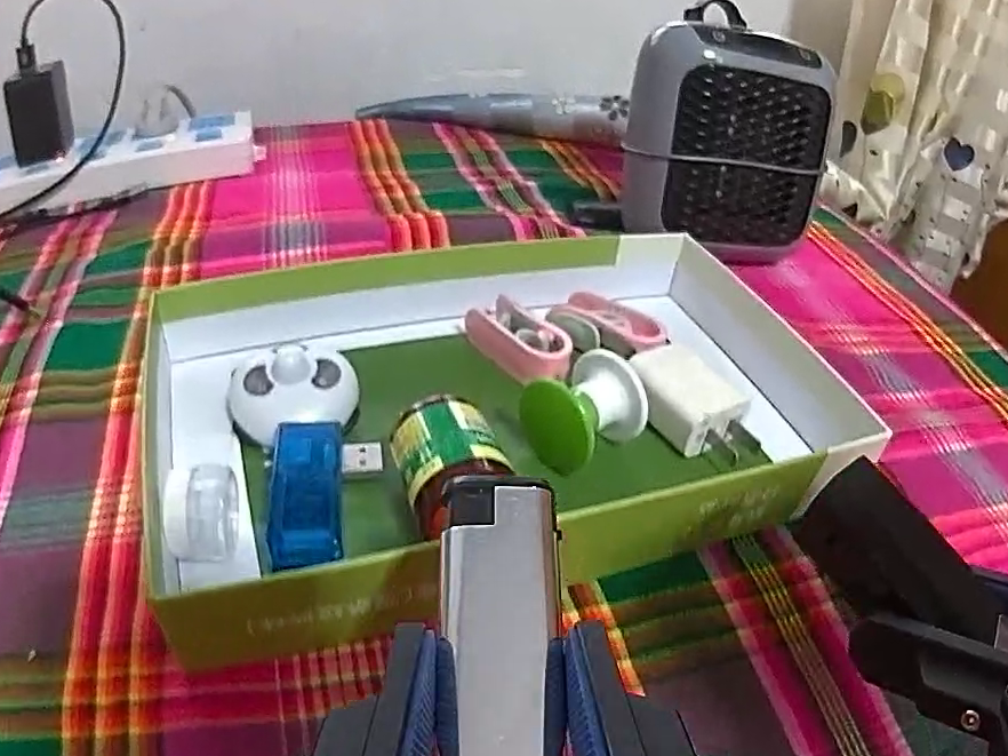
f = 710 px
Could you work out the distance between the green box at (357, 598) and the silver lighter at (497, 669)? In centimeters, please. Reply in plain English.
approx 6.4 centimetres
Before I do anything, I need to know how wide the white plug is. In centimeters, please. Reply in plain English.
My estimate is 4.6 centimetres.
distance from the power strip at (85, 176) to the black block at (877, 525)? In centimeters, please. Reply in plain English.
46.5 centimetres
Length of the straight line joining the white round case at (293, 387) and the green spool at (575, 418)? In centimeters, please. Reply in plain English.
They're about 9.4 centimetres apart.
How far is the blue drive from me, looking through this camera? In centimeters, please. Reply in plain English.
20.1 centimetres or so.
